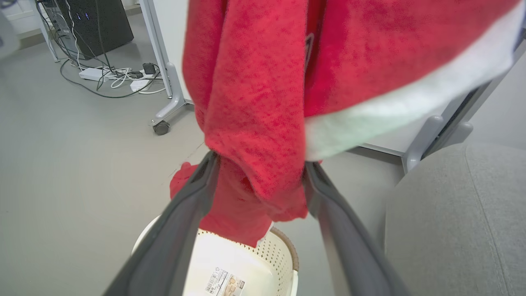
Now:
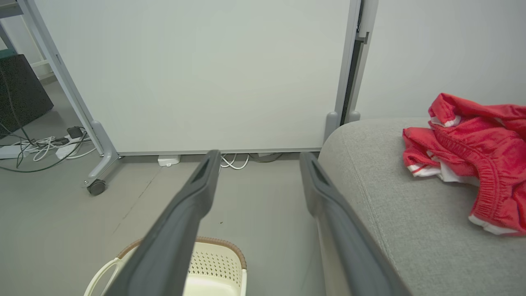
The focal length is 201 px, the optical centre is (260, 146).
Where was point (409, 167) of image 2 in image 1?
out of view
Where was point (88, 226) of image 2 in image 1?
[149, 164]
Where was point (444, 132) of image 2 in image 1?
out of view
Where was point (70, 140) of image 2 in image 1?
[143, 75]
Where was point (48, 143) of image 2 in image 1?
[125, 73]
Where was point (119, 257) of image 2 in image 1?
hidden
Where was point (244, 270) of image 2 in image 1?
[295, 272]
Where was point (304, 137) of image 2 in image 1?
[386, 135]
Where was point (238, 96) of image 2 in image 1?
hidden
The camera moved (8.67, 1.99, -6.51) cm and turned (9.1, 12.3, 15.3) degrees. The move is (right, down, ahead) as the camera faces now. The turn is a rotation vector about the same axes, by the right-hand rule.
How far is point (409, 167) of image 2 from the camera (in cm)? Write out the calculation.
Match in image 1: out of view, so can't triangulate
Depth by eye: about 27.9 cm
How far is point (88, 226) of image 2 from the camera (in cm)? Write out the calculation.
Match in image 1: (149, 164)
Lens distortion: too large to triangulate
Depth by eye: about 67.2 cm
